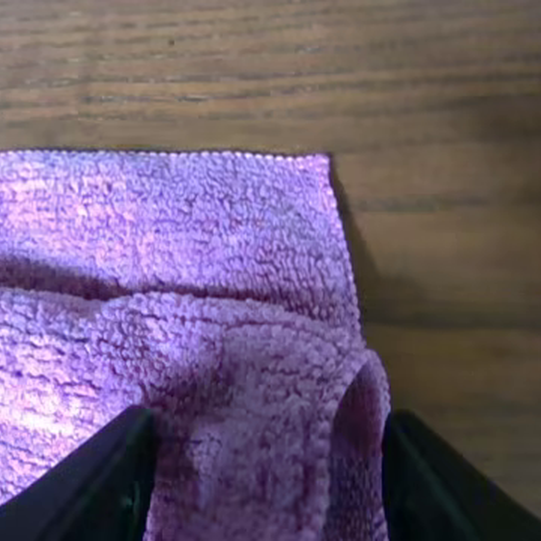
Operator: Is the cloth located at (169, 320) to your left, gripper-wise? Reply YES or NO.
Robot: YES
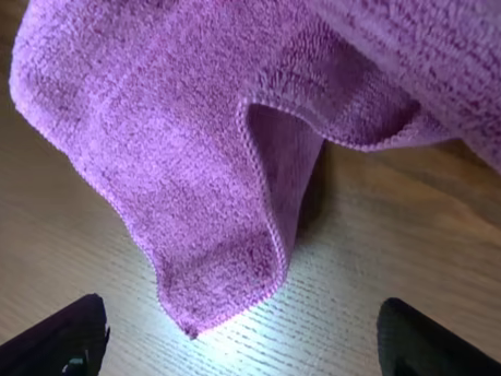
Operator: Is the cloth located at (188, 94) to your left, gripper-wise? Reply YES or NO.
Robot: YES
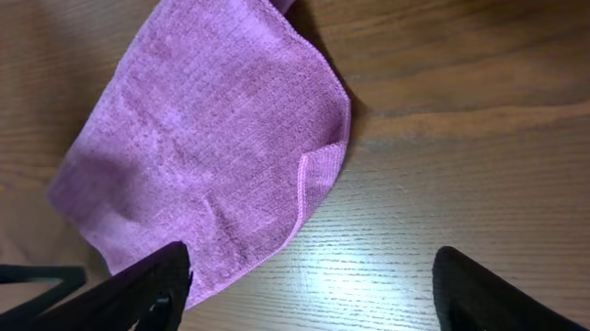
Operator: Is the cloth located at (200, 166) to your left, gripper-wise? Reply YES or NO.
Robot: YES
